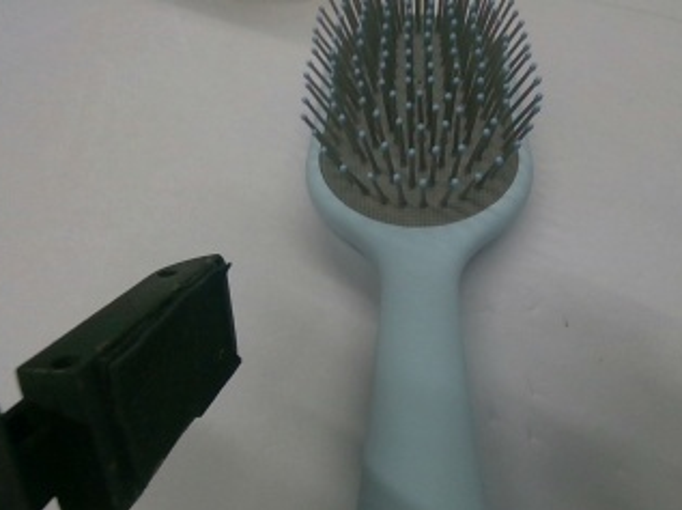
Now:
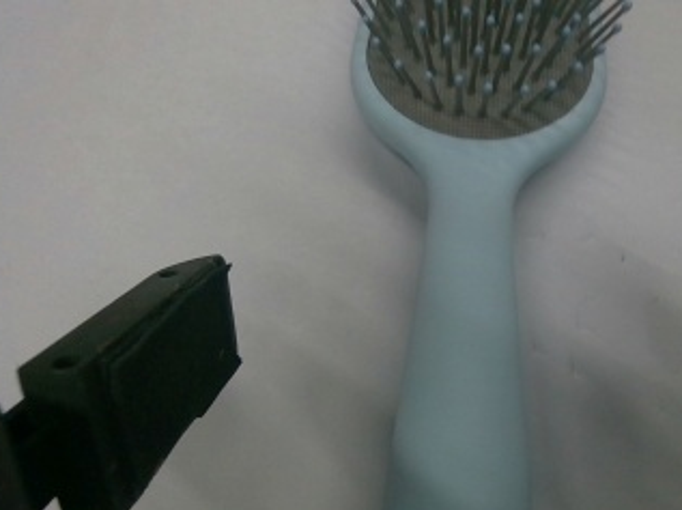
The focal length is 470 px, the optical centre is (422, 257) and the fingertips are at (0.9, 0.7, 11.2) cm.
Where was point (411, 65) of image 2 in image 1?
[358, 167]
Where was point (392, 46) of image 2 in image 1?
[341, 151]
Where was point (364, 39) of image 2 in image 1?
[317, 147]
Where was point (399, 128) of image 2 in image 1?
[350, 221]
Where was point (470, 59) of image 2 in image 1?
[408, 159]
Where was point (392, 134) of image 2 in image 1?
[345, 227]
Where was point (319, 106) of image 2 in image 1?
[279, 207]
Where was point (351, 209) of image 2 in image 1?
[312, 299]
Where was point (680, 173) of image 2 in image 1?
[612, 242]
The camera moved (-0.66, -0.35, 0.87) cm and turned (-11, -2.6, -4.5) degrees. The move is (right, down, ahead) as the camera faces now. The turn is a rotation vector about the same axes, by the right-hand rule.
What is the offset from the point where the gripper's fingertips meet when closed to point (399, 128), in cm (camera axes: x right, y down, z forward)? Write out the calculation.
Match in image 1: (350, 221)
Lens distortion: small
Corrected for the turn = (350, 221) rotated by (11, 2.6, 4.5) degrees = (376, 123)
Shift in x = 376 − 399 = -23 px
Pixels from centre = 376 − 422 = -46 px
Depth = (focal length × move right − pixels from centre × move ahead) ÷ shift = (470 × (-0.66) − (-46) × 0.87) ÷ (-23) = (-310.2 − (-40.02)) ÷ (-23) = -270.18 ÷ (-23) = 11.7 cm
Right of the camera = (x − centre x) × depth ÷ focal length = (399 − 422) × 11.7 ÷ 470 = -0.6 cm
Down from the camera = (y − centre y) × depth ÷ focal length = (128 − 257) × 11.7 ÷ 470 = -3.2 cm
Offset = (right, down, depth) − fingertips = (-0.6, -3.2, 11.7) − (0.9, 0.7, 11.2) = (-1.5, -3.9, 0.5) cm
Is that point where the fingertips would close? no
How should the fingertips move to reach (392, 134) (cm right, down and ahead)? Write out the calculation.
Match in image 1: (345, 227)
Lens distortion: small
Corrected for the turn = (345, 227) rotated by (11, 2.6, 4.5) degrees = (371, 129)
Shift in x = 371 − 392 = -21 px
Pixels from centre = 371 − 422 = -51 px
Depth = (focal length × move right − pixels from centre × move ahead) ÷ shift = (470 × (-0.66) − (-51) × 0.87) ÷ (-21) = (-310.2 − (-44.37)) ÷ (-21) = -265.83 ÷ (-21) = 12.7 cm
Right of the camera = (x − centre x) × depth ÷ focal length = (392 − 422) × 12.7 ÷ 470 = -0.8 cm
Down from the camera = (y − centre y) × depth ÷ focal length = (134 − 257) × 12.7 ÷ 470 = -3.3 cm
Offset = (right, down, depth) − fingertips = (-0.8, -3.3, 12.7) − (0.9, 0.7, 11.2) = (-1.7, -4.0, 1.5) cm
Is that point where the fingertips would close? no
